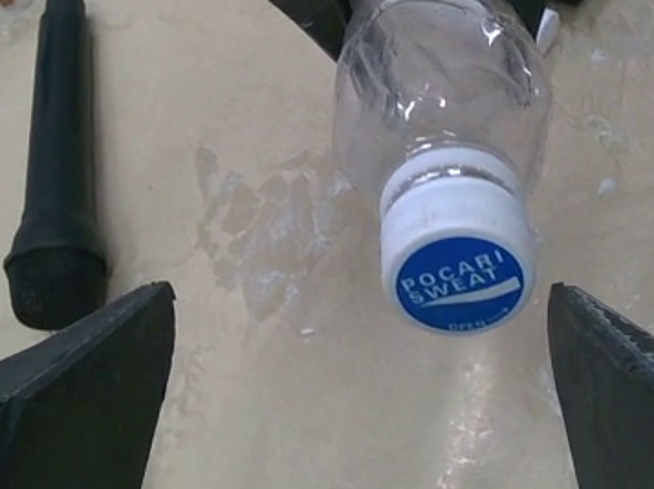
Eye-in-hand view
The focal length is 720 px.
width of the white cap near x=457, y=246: 1.1 inches
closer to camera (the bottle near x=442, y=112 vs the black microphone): The bottle
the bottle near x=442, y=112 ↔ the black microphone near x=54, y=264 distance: 10.9 inches
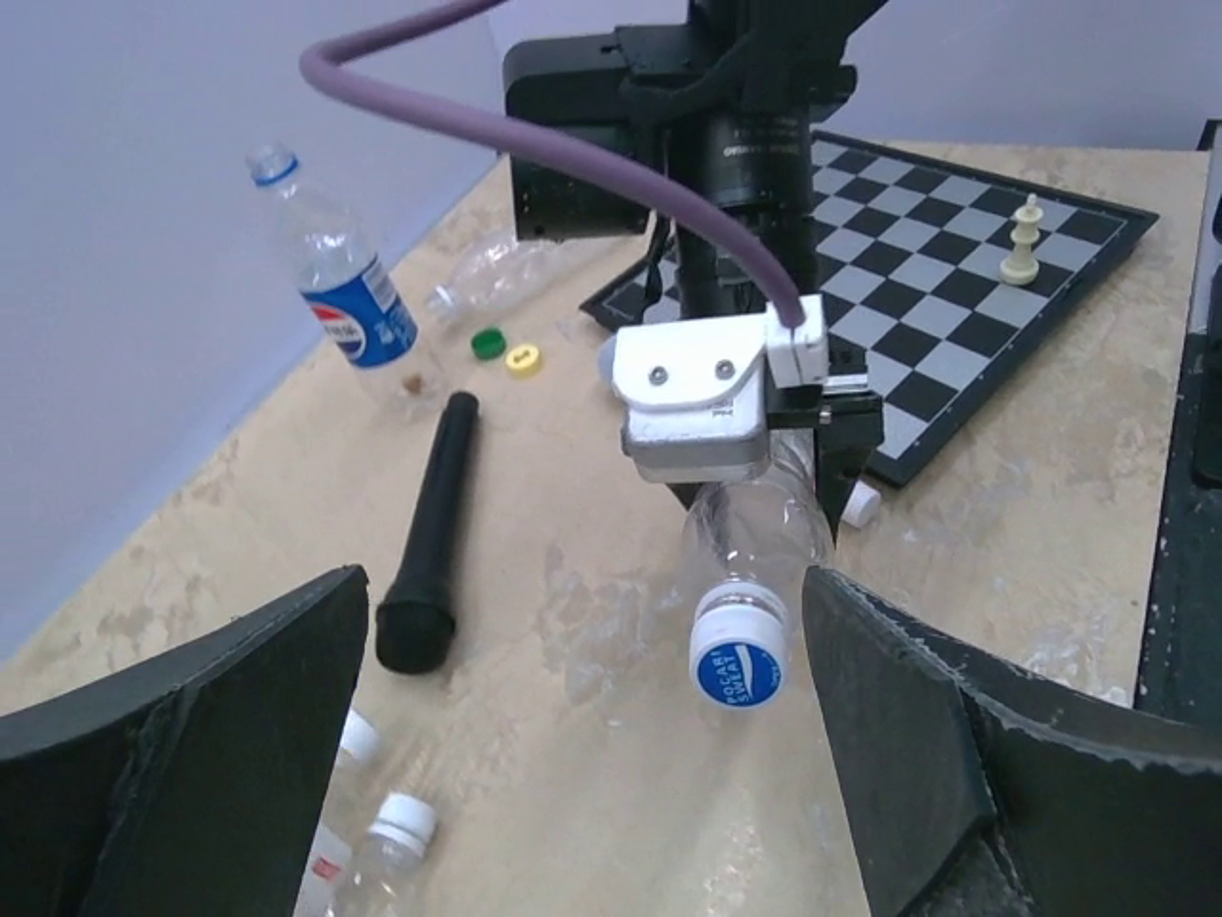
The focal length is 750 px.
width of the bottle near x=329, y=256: 2.3 inches
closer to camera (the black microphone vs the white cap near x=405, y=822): The white cap
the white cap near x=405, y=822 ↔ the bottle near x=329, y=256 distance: 14.2 inches
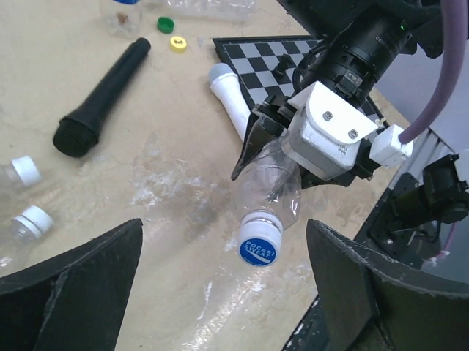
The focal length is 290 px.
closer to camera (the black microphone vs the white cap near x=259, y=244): The white cap
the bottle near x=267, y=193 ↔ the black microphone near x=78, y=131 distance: 10.1 inches
